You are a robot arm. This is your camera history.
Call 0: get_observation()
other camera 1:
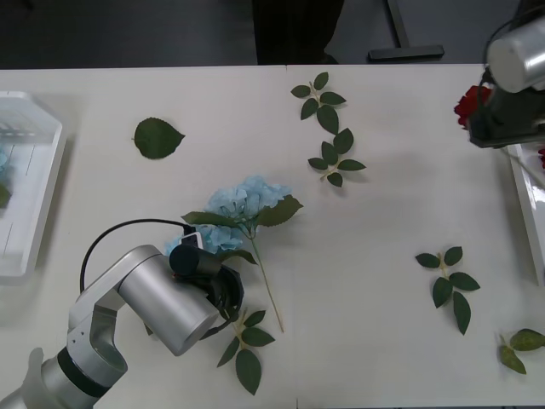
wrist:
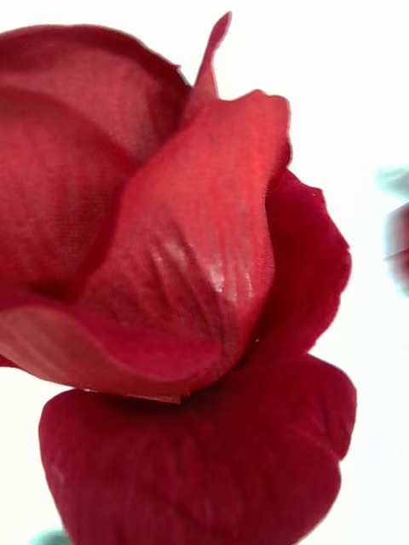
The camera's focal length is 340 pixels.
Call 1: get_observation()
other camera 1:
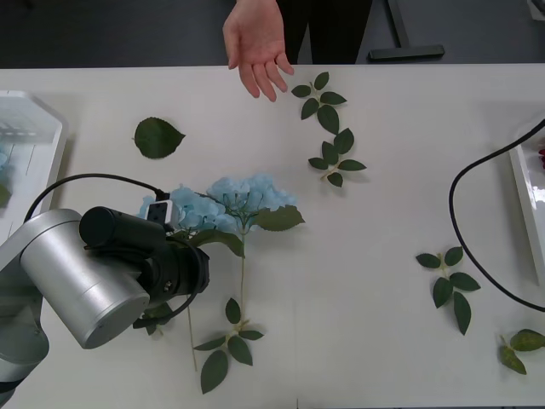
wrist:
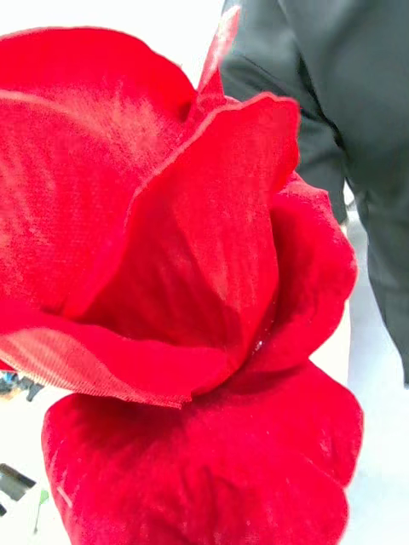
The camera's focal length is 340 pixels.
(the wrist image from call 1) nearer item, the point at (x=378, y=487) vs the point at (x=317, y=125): the point at (x=317, y=125)
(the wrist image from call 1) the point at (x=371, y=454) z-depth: 47 inches
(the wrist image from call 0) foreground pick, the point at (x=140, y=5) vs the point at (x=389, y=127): the point at (x=140, y=5)
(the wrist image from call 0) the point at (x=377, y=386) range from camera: 13 inches
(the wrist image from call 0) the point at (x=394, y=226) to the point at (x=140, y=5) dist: 9 inches
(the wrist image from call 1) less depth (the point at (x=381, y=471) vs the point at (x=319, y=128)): the point at (x=319, y=128)
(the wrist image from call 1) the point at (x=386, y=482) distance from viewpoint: 44 inches
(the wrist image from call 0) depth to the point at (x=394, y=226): 11 inches
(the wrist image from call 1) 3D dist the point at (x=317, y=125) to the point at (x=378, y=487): 49 inches
